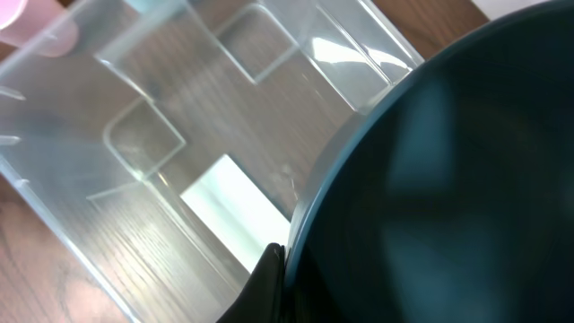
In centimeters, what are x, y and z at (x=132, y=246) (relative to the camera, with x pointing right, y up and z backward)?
(-17.3, -9.8, -33.0)

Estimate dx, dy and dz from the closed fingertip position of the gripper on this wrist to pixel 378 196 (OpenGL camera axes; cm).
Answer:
(4.4, 1.8, -4.1)

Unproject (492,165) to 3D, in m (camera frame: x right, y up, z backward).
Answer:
(0.102, -0.003, -0.141)

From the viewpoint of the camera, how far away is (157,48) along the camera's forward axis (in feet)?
1.112

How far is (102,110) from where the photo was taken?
0.335 m

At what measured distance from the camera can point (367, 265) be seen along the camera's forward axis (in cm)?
13.9

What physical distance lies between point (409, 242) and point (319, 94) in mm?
229

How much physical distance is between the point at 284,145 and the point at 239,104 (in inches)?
2.80

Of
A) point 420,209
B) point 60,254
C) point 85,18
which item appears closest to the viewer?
point 420,209

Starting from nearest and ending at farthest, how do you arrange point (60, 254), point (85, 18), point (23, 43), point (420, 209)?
point (420, 209), point (85, 18), point (23, 43), point (60, 254)

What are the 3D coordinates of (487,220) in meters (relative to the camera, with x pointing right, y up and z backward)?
(0.101, -0.030, -0.144)

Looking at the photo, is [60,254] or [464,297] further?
[60,254]

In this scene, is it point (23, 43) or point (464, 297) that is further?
point (23, 43)

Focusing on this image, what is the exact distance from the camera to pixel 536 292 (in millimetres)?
150

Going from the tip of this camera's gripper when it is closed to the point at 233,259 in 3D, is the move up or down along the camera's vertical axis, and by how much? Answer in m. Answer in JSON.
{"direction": "down", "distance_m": 0.078}

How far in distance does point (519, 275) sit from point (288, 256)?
0.142 m

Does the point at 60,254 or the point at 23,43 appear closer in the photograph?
the point at 23,43

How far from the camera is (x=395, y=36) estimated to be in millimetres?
344

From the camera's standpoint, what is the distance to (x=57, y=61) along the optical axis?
13.23 inches

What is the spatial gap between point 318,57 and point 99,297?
373 millimetres

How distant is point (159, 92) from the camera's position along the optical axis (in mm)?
336

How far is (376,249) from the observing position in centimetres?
14.0

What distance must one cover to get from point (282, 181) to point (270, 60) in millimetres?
141

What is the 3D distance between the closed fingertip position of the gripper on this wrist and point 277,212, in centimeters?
23.8

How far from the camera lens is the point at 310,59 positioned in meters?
0.338

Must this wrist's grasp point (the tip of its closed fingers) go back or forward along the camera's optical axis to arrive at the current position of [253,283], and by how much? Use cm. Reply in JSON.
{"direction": "back", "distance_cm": 2.4}

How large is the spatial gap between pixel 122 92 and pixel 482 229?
1.193ft
